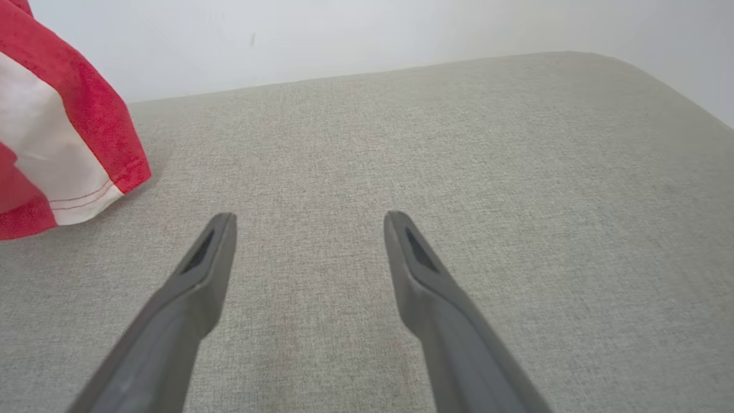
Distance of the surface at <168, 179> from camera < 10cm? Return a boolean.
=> false
